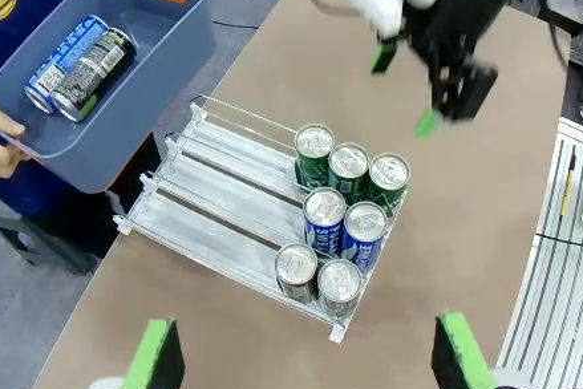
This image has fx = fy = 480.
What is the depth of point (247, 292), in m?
0.666
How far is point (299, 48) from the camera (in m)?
0.873
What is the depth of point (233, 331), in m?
0.641
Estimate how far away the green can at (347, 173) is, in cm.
59.7
